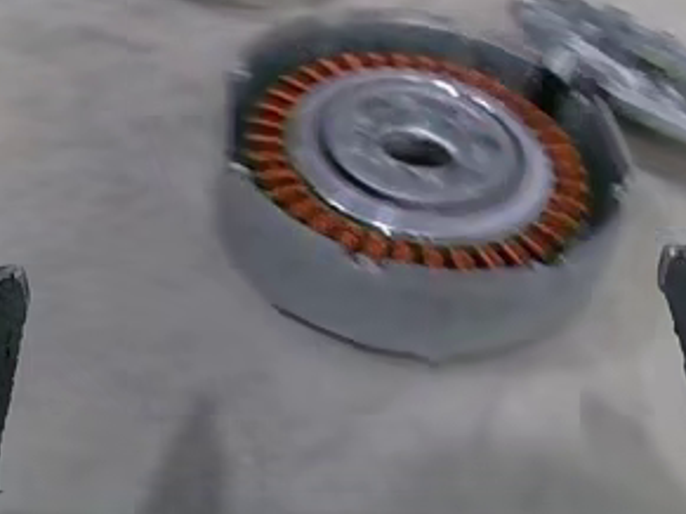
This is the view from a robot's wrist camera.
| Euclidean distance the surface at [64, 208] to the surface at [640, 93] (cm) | 14.8 |
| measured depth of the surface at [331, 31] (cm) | 23.0 |
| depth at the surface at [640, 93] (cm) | 24.4 |
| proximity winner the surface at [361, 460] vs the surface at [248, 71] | surface at [361, 460] |
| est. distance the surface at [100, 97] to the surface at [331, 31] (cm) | 6.2 |
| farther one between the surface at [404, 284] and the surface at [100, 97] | surface at [100, 97] |
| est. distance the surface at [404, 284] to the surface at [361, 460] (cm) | 3.4 |
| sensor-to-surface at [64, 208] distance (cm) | 20.7 |
